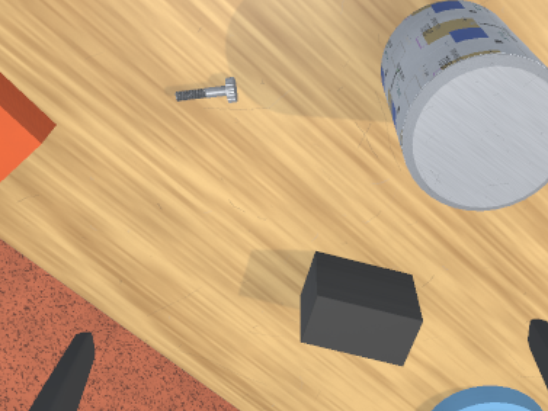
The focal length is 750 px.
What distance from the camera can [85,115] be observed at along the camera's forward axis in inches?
17.39

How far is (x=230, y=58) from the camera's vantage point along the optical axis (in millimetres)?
423

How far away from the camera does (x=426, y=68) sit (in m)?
0.328

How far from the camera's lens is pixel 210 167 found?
17.91 inches

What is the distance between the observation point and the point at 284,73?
0.426 m

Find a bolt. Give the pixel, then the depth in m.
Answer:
(211, 92), 0.422 m

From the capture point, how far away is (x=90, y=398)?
36.79 inches

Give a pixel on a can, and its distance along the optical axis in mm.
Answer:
[474,108], 316 mm

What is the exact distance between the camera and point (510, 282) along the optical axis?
0.486m

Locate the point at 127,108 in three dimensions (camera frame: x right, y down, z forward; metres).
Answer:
(-0.087, -0.057, 0.439)

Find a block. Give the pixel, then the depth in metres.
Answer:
[359,310], 0.438 metres

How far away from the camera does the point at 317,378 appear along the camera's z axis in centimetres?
52.9

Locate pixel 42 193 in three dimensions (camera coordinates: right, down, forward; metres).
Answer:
(-0.145, -0.007, 0.467)
